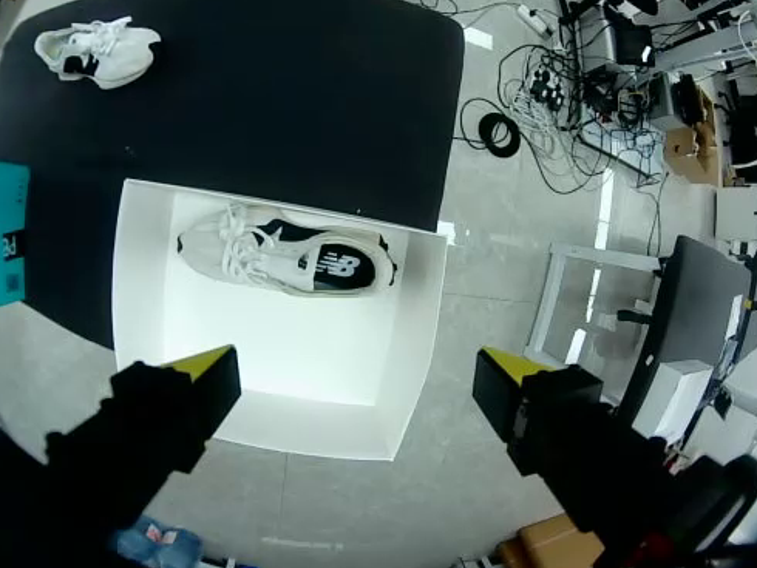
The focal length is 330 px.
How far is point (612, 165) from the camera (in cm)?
132.6
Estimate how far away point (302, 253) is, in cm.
36.9
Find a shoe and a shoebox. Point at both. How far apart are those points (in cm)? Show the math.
Shoe: at (244, 244), depth: about 38.3 cm
Shoebox: at (334, 369), depth: about 48.1 cm
Gap in the image plane: about 22.3 cm
Depth gap = 48.1 - 38.3 = 9.8 cm
Straight-line distance = sqrt(gap in the image plane^2 + depth gap^2) = sqrt(22.3^2 + 9.8^2) = 24.4 cm
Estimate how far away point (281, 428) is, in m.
0.391
